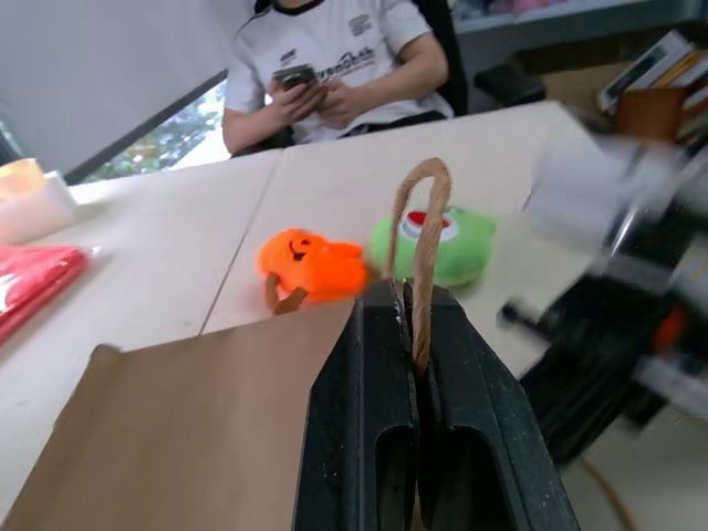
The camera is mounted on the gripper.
seated person in frame:
Yes
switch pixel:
Not found
camera depth of the spot at pixel column 279, row 260 (cm):
35.3
